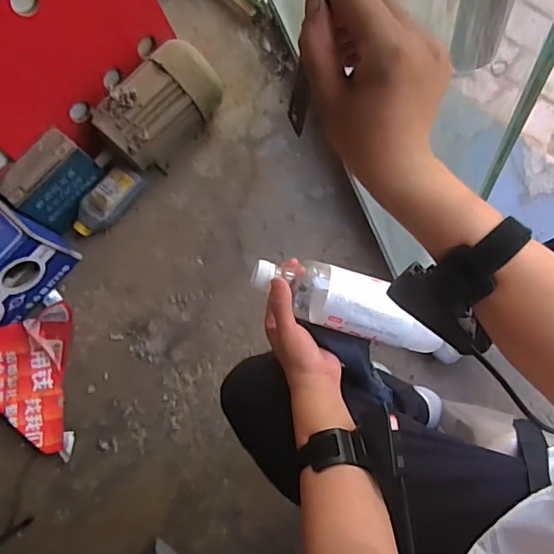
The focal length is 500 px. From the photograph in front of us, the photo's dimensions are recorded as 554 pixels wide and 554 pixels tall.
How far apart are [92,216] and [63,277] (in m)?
0.161

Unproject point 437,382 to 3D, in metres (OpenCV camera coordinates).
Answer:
(0.339, 0.223, 1.005)

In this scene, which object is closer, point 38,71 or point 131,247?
point 38,71

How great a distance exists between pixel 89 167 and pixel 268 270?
0.862 meters

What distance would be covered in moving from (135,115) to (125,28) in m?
0.187

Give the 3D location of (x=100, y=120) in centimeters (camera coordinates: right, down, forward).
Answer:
(-37.8, -34.1, 119.9)

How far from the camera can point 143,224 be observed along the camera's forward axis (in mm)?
1282

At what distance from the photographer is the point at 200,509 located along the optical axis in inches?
42.20

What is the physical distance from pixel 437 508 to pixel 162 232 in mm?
912

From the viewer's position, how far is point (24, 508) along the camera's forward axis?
45.47 inches

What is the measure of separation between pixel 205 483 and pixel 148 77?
891mm

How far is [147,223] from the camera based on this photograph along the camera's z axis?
127.8 centimetres

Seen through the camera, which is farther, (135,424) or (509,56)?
(509,56)

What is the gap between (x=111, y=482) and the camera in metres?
1.134

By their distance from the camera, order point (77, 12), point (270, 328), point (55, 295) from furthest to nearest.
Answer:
point (55, 295) > point (77, 12) > point (270, 328)

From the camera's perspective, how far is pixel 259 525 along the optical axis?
1.037m

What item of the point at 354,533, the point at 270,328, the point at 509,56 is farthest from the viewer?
the point at 509,56

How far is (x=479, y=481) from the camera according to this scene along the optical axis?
55.1 cm

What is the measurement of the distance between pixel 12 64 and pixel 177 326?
0.599 metres

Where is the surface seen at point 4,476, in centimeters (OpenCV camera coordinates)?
(-59.2, 44.7, 118.2)

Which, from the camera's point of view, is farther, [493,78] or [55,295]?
[493,78]

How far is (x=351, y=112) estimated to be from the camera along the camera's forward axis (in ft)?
0.982

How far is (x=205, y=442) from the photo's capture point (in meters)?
1.106
